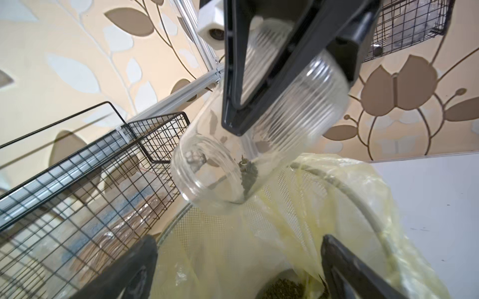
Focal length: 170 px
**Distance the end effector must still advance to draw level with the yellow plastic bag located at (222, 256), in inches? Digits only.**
4.7

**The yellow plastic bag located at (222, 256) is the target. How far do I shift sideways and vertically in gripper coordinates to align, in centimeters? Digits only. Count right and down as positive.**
-2.9, 19.8

